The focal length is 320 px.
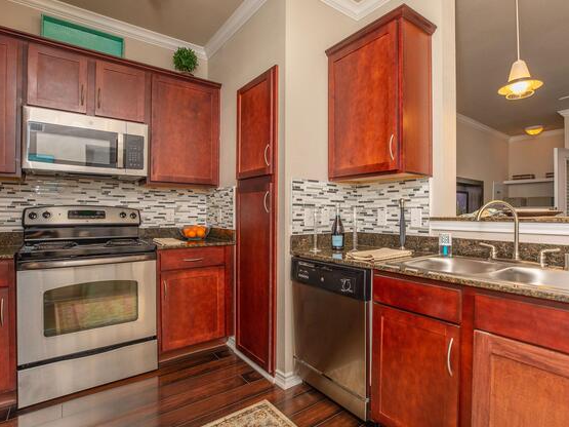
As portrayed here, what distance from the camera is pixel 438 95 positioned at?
1.98 meters

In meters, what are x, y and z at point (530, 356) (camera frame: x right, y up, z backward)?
(0.84, -0.49, -1.05)

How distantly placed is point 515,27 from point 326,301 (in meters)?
2.79

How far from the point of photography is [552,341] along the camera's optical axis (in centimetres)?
101

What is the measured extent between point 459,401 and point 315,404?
2.96 feet

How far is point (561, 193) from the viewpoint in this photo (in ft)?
12.5

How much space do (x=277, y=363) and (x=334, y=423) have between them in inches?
21.6

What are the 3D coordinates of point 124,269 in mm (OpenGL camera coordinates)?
(-1084, -380, -2231)

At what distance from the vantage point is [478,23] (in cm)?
257

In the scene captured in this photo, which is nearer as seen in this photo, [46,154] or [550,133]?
[46,154]

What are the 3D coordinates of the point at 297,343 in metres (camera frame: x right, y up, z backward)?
(0.09, -0.84, -2.08)

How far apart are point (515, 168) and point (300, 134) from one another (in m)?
5.82

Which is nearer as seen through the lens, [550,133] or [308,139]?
[308,139]

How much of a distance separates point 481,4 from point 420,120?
1253mm

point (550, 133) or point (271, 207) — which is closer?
point (271, 207)

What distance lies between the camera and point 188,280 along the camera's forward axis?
251cm

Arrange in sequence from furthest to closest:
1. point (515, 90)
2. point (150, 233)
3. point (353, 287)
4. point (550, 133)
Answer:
point (550, 133), point (150, 233), point (515, 90), point (353, 287)

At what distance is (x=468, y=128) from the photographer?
17.1ft

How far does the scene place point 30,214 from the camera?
7.81ft

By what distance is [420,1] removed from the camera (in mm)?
2046

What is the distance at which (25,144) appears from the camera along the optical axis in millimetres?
2216

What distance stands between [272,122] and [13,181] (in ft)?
6.46

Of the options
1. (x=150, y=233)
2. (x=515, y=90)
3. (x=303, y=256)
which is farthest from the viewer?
(x=150, y=233)
